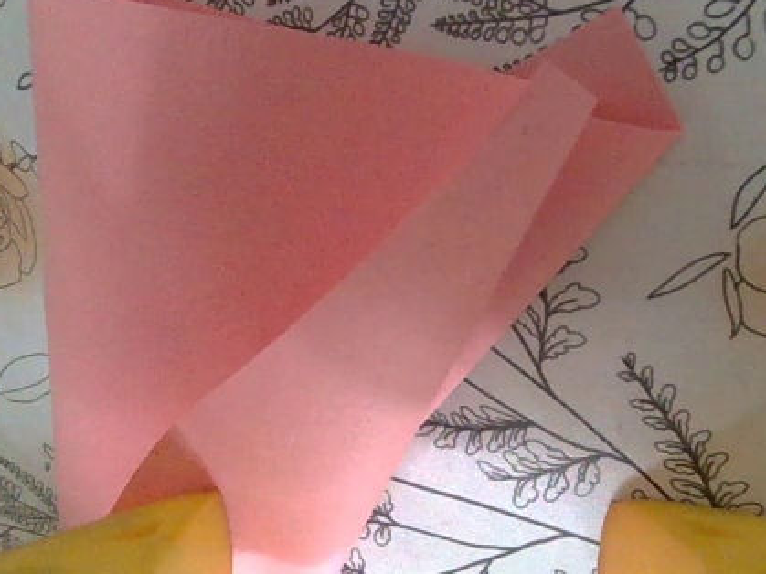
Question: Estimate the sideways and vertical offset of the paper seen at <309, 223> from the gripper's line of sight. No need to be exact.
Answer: Left by 1 centimeter and up by 4 centimeters

